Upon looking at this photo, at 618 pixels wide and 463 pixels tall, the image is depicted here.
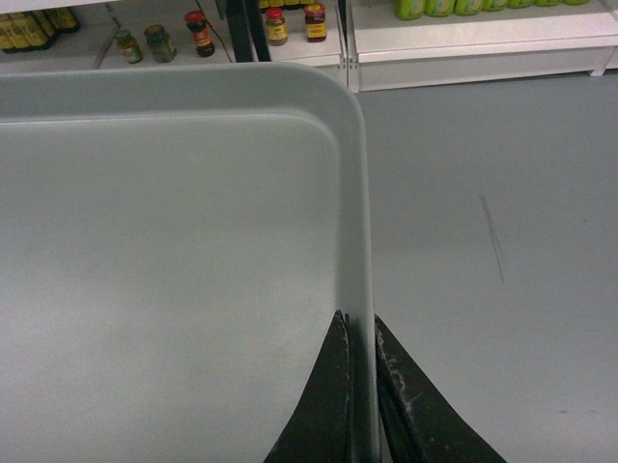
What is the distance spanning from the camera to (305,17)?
4.267ft

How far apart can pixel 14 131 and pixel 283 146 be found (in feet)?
0.358

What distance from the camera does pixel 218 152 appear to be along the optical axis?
0.458ft

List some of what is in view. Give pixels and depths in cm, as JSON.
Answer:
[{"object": "tray", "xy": [175, 242], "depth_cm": 12.3}]

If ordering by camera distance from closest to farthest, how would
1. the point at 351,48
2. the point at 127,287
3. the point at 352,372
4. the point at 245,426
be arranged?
the point at 352,372
the point at 245,426
the point at 127,287
the point at 351,48

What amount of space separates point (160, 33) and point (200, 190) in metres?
1.443

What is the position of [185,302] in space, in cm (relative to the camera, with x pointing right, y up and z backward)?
(-3.8, -1.9, -11.2)

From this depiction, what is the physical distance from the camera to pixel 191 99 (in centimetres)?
14.4

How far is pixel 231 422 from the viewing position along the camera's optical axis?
95 mm

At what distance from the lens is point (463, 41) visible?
4.260 ft

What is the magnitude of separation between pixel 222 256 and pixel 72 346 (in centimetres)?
4.8

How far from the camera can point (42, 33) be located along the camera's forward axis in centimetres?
145.6

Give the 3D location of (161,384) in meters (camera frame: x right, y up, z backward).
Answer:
(-0.040, -0.038, -0.100)

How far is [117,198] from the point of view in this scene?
13.3cm

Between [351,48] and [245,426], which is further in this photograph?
[351,48]

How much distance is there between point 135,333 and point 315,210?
0.065 metres

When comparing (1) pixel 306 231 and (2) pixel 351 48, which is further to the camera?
(2) pixel 351 48

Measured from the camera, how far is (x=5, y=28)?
55.49 inches
